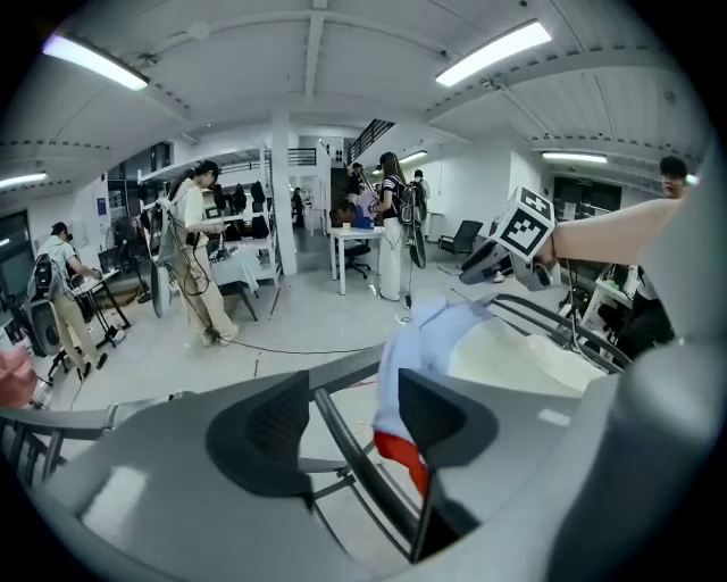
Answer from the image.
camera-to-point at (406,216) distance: 1.62 m.
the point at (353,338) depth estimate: 1.42 m.
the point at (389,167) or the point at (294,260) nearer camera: The point at (389,167).
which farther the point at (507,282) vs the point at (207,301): The point at (507,282).
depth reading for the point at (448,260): 3.55 m.
